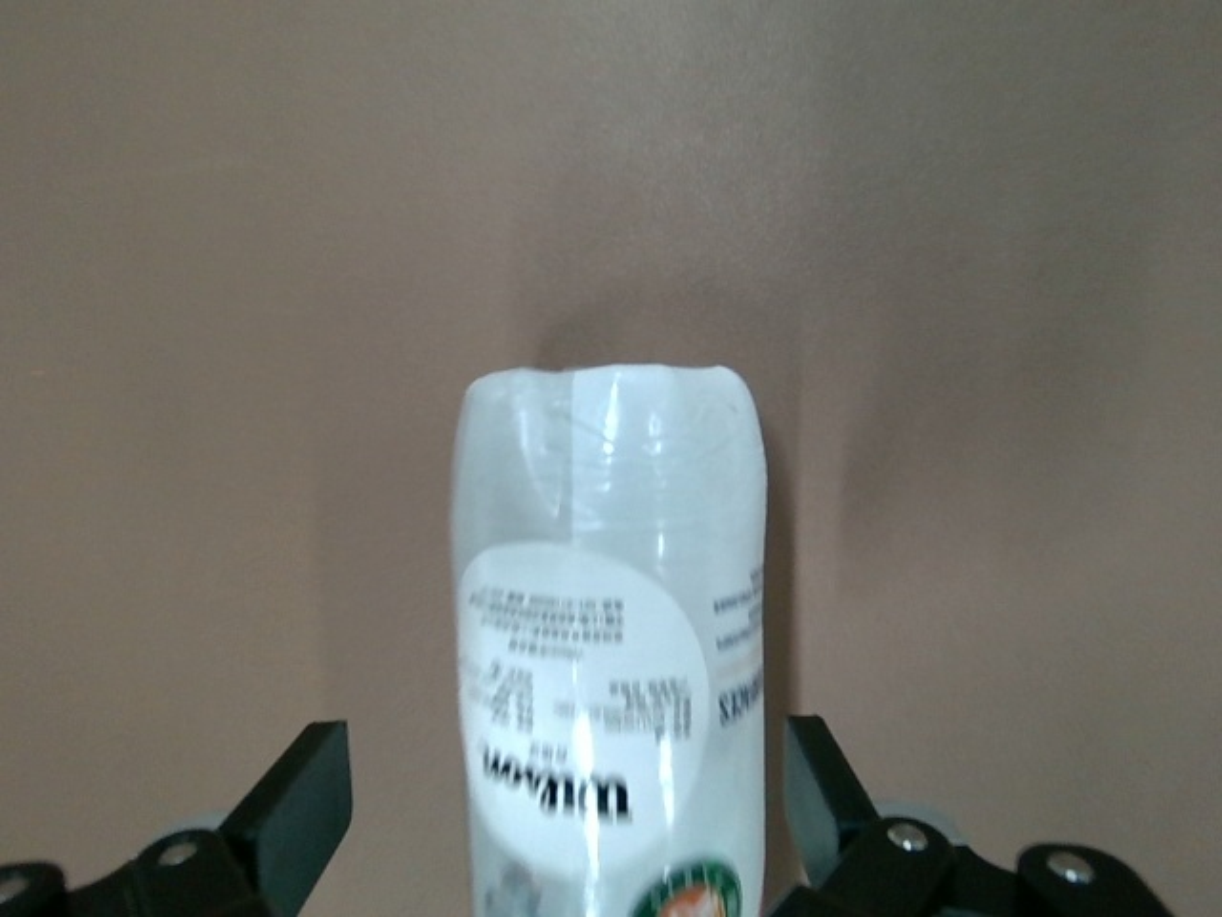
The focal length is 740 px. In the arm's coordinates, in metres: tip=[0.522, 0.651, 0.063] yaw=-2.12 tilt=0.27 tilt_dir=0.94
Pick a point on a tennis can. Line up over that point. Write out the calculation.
Tennis can: at (611, 652)
Spot straight below the gripper: (566, 730)
Error right in the image ~ 0.011 m
Error up in the image ~ 0.020 m
Image right, in the arm's axes = (cos(yaw), sin(yaw)) = (cos(-2.12), sin(-2.12)) = (-0.522, -0.853)
Image up, in the arm's axes = (-sin(yaw), cos(yaw)) = (0.853, -0.522)
Move = error right * image right + error up * image up = 0.011 * (-0.522, -0.853) + 0.020 * (0.853, -0.522) = (0.011, -0.020) m
Goal = tip + move = (0.522, 0.651) + (0.011, -0.020) = (0.533, 0.631) m
Distance to move = sqrt(0.011**2 + (-0.020)**2) = 0.023 m
Lined up already (within 0.02 m)? 0.023 >= 0.02, so no
